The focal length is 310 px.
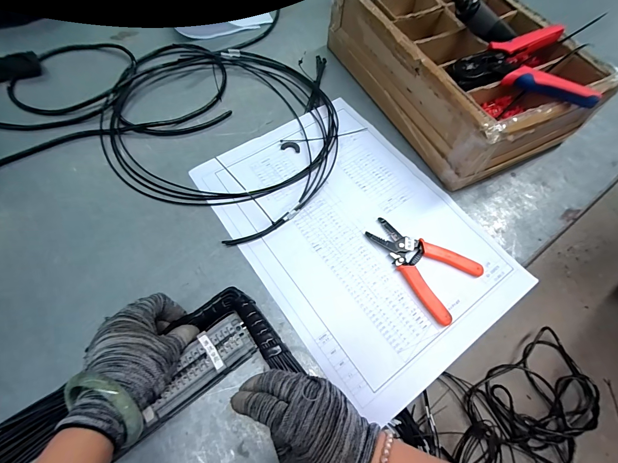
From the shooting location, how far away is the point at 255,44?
0.630 meters

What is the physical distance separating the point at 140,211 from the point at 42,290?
0.473 ft

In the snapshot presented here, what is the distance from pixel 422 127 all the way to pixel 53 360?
55.8 centimetres

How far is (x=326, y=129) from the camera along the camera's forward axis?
0.516 metres

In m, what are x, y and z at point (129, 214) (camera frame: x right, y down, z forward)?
(-0.248, -0.024, 0.432)

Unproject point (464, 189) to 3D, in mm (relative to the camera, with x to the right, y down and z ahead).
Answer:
(237, -65, 473)

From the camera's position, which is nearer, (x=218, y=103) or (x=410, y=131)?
(x=410, y=131)

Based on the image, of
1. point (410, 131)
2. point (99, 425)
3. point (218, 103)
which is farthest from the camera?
point (218, 103)

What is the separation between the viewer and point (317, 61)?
1.974 ft

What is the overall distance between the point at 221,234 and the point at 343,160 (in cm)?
22.0

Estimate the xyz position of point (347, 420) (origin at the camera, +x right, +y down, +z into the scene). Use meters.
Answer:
(0.034, 0.168, 0.276)

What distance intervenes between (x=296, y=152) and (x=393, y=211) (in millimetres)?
178

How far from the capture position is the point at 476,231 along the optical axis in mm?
442

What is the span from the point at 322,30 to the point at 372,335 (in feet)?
1.978

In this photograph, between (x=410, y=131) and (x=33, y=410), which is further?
(x=410, y=131)

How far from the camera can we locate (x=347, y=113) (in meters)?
0.543

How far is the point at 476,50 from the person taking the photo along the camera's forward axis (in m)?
0.486

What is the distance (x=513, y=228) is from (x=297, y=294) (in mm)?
326

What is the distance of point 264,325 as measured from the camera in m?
0.349

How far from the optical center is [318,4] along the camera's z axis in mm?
682

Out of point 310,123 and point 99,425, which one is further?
point 310,123

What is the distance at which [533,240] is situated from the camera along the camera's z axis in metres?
0.443

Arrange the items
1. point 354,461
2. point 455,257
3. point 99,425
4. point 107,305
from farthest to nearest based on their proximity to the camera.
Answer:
point 455,257, point 107,305, point 354,461, point 99,425
